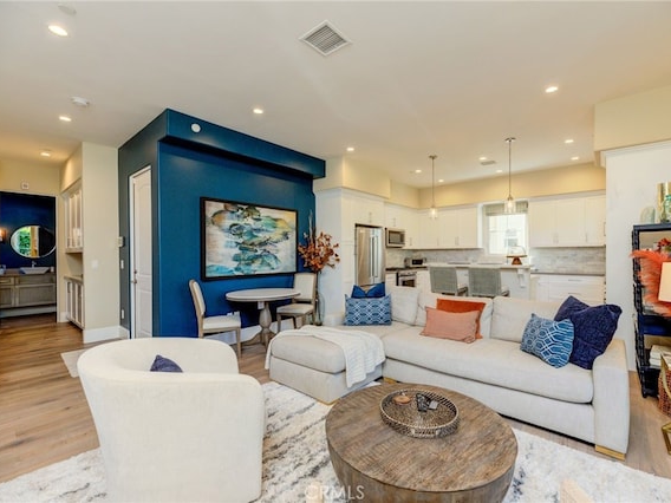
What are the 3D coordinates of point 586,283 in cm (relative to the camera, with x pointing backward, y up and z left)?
(-559, -57, -444)

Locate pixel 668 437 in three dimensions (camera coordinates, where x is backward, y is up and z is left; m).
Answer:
(-2.09, -1.25, -2.23)

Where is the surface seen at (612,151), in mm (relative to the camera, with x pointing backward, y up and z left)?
(-3338, 1058, -2940)

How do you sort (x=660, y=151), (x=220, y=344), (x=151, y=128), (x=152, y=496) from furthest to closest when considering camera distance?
1. (x=151, y=128)
2. (x=660, y=151)
3. (x=220, y=344)
4. (x=152, y=496)

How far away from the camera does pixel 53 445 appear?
2331 mm

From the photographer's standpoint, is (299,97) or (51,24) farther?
(299,97)

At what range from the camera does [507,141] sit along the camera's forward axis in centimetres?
465

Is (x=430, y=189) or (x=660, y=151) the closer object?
(x=660, y=151)

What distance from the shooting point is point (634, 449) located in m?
2.05

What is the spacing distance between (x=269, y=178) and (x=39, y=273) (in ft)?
19.0

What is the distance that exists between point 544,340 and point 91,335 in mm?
5790

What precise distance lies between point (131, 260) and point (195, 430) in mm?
4165

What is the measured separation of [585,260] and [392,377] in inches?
206

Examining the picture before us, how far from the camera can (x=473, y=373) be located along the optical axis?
255 cm

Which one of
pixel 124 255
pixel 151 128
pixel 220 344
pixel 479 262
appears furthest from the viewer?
pixel 479 262

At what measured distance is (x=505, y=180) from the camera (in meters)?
6.75

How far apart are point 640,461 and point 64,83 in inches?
215

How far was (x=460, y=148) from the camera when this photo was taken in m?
5.01

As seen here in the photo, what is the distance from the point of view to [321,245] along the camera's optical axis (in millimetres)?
5564

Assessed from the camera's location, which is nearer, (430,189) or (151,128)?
(151,128)

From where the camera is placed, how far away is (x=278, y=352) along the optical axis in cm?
317

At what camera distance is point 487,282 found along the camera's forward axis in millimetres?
4915

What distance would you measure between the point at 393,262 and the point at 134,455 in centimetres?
662
